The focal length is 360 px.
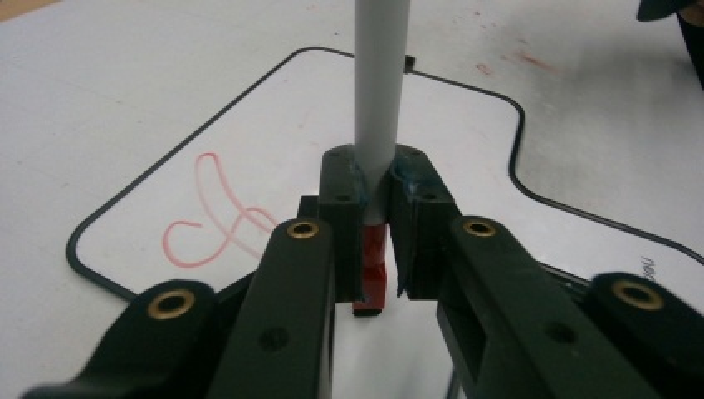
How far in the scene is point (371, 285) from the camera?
4.43 inches

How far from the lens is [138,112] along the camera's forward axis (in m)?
0.21

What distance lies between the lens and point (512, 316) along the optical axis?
5.4cm

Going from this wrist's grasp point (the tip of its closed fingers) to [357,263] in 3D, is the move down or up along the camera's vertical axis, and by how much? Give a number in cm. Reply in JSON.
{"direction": "down", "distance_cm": 1.9}

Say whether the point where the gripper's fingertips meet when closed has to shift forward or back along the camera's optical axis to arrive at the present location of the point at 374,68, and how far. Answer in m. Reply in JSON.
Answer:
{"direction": "back", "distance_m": 0.025}

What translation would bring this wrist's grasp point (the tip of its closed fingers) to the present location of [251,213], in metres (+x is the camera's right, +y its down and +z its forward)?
(-0.049, 0.011, 0.052)

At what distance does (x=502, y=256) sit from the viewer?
0.07 m

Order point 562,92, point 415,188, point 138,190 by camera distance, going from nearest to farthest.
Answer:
point 415,188
point 138,190
point 562,92

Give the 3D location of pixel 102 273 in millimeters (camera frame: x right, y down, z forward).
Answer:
(-96, 28, 137)

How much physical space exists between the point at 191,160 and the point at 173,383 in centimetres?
15.1

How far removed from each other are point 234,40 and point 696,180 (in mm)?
307

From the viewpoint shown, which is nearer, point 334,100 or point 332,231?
point 332,231

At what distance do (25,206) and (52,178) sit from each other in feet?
0.06

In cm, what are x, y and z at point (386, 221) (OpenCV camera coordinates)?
(1.0, 0.7, 10.9)

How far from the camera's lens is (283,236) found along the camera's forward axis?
74 millimetres

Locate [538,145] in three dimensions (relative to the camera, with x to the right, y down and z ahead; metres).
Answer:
(0.107, -0.031, 0.207)

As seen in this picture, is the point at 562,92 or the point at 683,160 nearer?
the point at 683,160

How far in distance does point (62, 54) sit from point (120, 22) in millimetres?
56

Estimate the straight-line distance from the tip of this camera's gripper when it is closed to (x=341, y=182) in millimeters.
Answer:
18

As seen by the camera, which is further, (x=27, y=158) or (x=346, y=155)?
(x=27, y=158)

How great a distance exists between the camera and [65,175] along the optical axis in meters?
0.17

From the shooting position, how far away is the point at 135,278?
136 mm

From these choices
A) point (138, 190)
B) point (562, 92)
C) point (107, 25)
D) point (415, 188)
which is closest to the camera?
point (415, 188)

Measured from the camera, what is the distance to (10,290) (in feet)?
0.44

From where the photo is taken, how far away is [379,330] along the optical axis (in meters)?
0.13

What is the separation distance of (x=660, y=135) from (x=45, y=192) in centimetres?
33.8

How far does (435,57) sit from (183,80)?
7.06 inches
